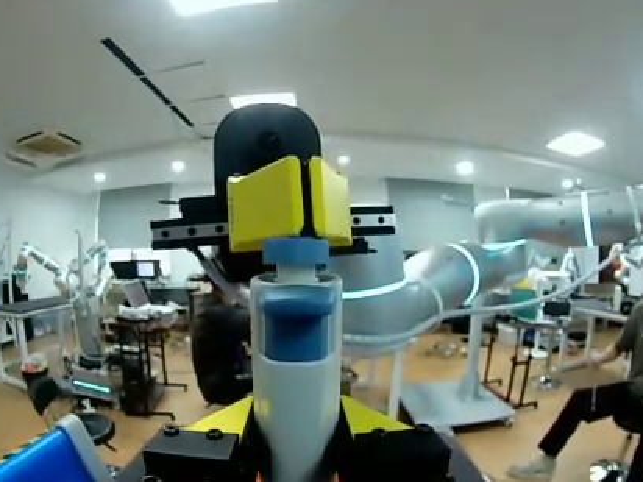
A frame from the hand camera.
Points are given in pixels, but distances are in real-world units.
d(point x=389, y=49, point x=122, y=133)	2.94 meters.
point x=67, y=347 distance from point x=147, y=105	2.94 meters.
depth to point x=67, y=347	2.97 meters.
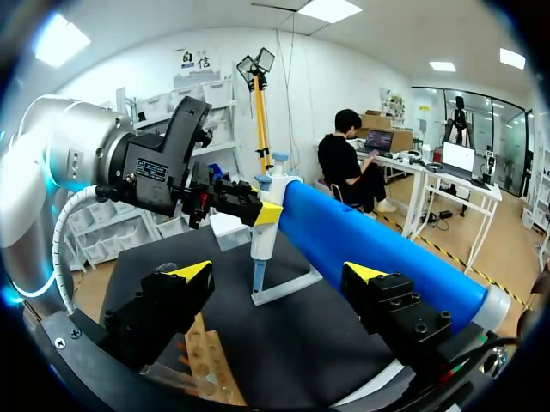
d(the pipette at x=259, y=245, point x=348, y=237)	0.13 meters.
point x=158, y=144 distance from point x=394, y=154	1.82 meters.
depth to the pipette at x=259, y=245	0.23 meters.
